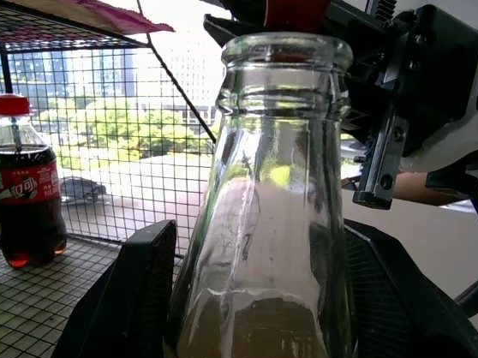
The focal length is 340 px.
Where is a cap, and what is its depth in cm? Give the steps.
Position in the image: (4, 104)
Endpoints: (10, 93), (10, 115)
Size in the image = 115 - 93 = 22 px
Actual size ≈ 1.8 cm
Distance = focal length * actual size / size in the image = 340 * 1.8 / 22 = 27.8 cm
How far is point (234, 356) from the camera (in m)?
0.068
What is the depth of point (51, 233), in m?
0.325
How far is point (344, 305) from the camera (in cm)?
7.3
